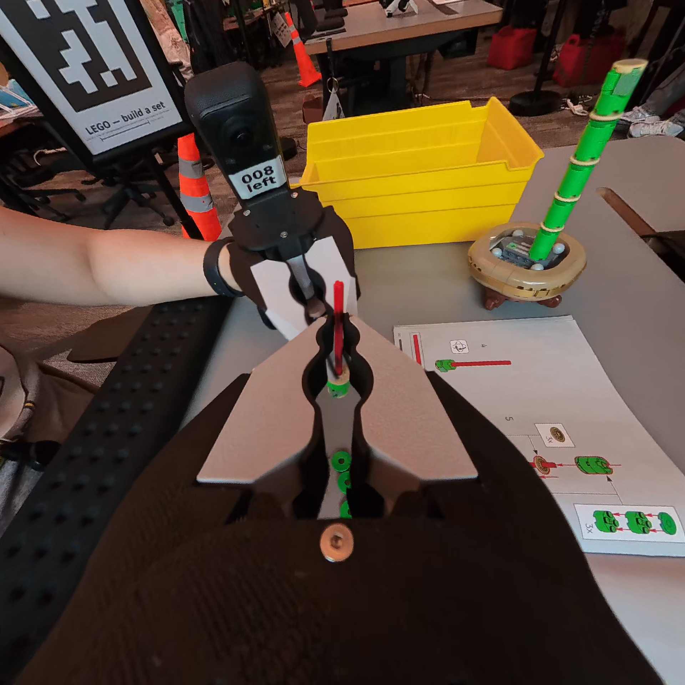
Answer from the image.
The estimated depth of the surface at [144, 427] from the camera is 25.4 centimetres.
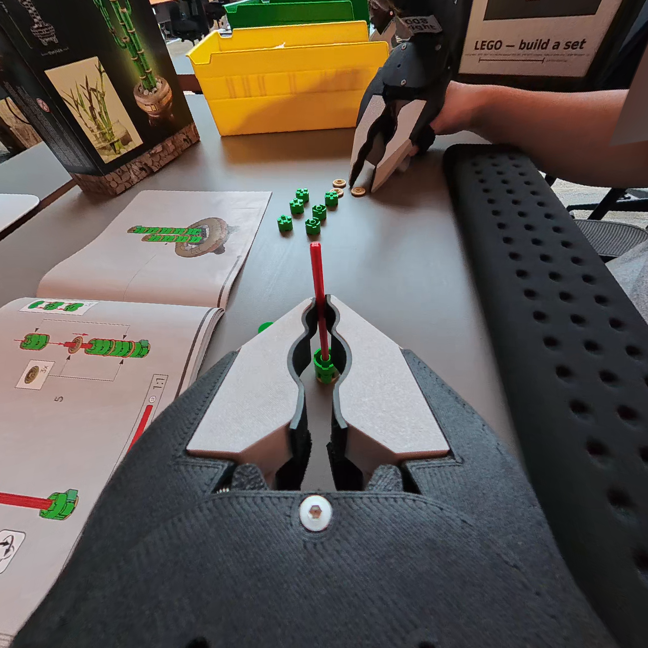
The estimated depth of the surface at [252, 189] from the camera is 35.1 centimetres.
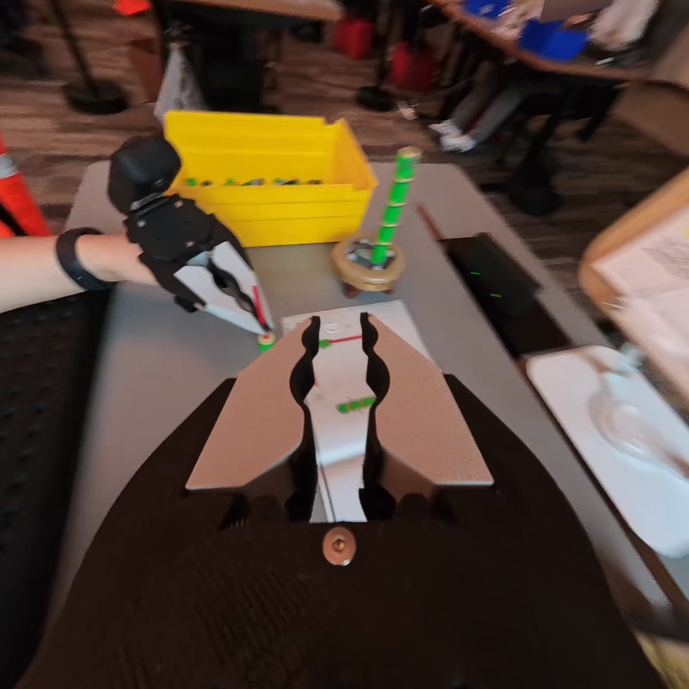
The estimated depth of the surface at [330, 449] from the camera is 29.2 centimetres.
